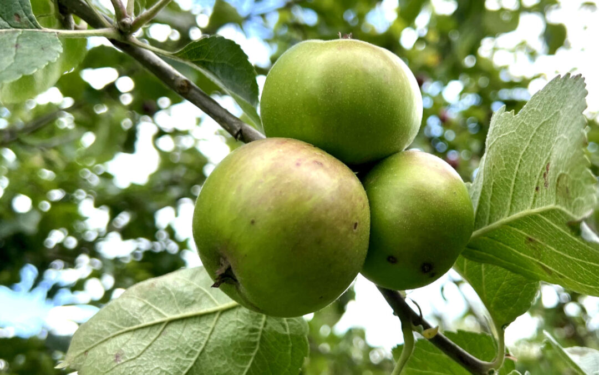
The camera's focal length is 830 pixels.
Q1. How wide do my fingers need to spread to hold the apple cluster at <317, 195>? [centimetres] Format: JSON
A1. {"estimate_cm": 9.9}

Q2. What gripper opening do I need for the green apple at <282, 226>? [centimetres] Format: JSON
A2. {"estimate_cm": 5.9}

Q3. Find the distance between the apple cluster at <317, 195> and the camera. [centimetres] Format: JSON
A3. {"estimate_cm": 27.2}

